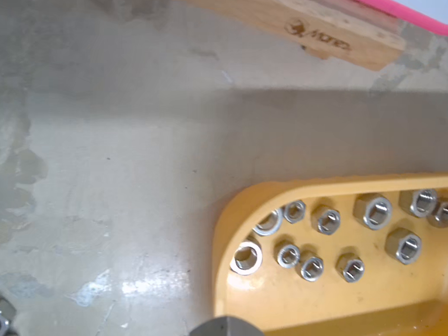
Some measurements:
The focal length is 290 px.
Pulling the hex nut at 404,245 toward the side edge of the photo it's farthest from: right or left?
Answer: left
If the photo were rotated 360 degrees, which side would the hex nut at 404,245 end up on, left or right?
Answer: right
